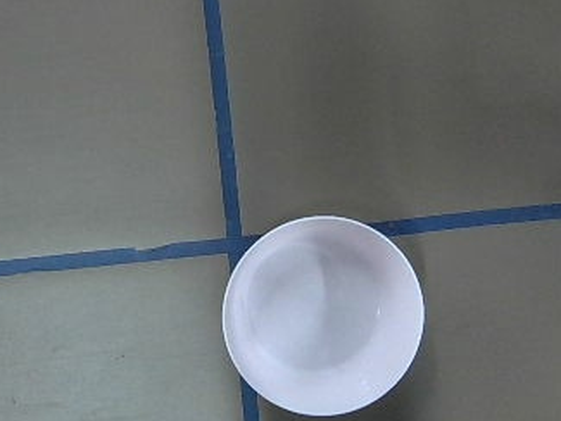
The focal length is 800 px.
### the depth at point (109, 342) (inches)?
The camera is 20.2 inches from point (109, 342).

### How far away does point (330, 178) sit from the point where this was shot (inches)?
The depth is 20.6 inches.

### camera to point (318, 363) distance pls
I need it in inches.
It's about 20.6 inches away.

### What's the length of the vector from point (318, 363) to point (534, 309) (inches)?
About 5.8 inches apart.

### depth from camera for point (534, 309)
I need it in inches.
I'd estimate 21.3 inches.

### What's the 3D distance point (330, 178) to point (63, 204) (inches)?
They're about 6.8 inches apart.

